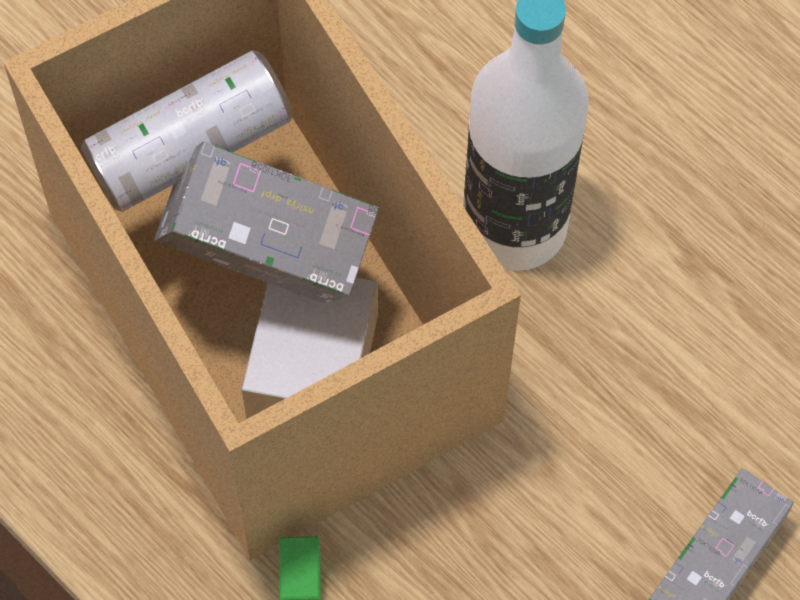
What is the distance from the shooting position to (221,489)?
1.507 m

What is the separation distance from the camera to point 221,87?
59.18 inches

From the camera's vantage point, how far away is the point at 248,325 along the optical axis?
1626mm

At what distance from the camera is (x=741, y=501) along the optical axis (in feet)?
5.061

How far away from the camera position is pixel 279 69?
163.8 cm

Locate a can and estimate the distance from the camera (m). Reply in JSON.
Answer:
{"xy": [182, 125], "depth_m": 1.498}

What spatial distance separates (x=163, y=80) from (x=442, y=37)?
0.253 meters

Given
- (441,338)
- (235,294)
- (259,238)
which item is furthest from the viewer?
(235,294)

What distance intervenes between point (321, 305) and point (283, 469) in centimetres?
16.3

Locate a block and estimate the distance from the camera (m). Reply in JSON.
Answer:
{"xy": [300, 568], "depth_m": 1.517}

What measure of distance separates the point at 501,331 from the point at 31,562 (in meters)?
0.896

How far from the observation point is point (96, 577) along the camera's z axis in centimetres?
155.6

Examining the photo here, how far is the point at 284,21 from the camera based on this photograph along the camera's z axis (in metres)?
1.564

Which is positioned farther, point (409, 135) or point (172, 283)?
point (172, 283)

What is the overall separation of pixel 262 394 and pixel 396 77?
295mm

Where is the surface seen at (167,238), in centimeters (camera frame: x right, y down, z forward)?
(-15.1, -4.0, 150.4)

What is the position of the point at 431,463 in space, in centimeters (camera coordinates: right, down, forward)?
(2.2, 11.2, 159.0)

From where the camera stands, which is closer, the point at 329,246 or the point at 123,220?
the point at 329,246

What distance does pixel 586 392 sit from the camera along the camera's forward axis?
1.611 metres
